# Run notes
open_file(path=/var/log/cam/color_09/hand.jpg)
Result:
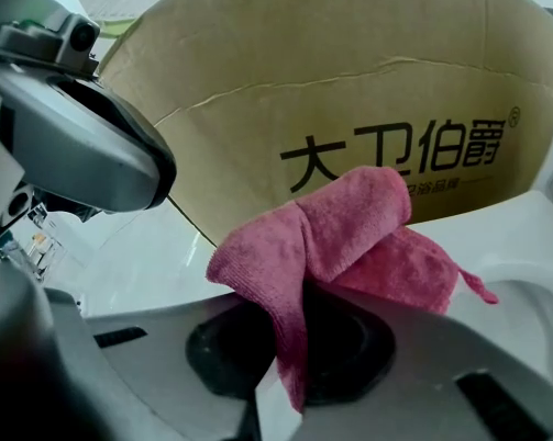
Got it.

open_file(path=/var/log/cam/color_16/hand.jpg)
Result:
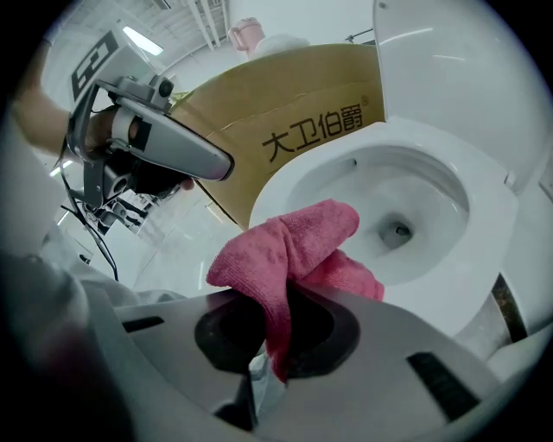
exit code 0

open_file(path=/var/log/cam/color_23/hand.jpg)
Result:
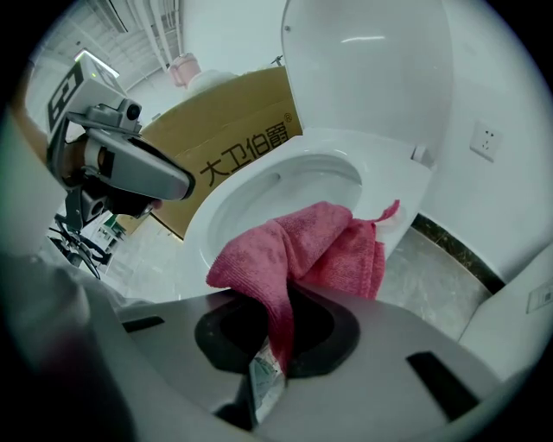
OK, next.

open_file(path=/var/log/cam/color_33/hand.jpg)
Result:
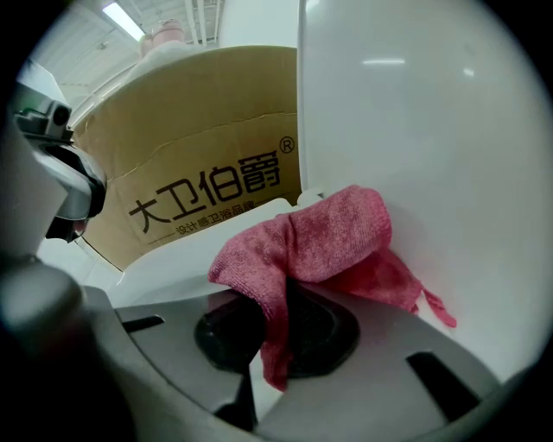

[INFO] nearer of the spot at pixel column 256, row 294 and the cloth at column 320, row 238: spot at pixel column 256, row 294
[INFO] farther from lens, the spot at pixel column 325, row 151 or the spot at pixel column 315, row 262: spot at pixel column 325, row 151
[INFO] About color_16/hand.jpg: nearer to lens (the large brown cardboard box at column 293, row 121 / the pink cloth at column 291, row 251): pink cloth
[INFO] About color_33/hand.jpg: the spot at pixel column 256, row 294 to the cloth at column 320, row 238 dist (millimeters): 63
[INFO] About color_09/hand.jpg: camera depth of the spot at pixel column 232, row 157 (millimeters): 202
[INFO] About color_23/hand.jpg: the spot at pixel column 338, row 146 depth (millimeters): 244
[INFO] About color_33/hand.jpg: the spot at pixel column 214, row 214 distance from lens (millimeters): 276
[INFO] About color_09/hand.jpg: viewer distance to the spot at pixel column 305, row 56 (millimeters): 107
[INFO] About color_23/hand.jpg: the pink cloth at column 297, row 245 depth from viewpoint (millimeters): 114
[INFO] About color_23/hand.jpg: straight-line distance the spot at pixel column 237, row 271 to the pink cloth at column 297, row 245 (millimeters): 55
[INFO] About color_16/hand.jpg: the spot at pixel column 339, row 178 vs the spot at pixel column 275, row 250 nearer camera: spot at pixel column 275, row 250
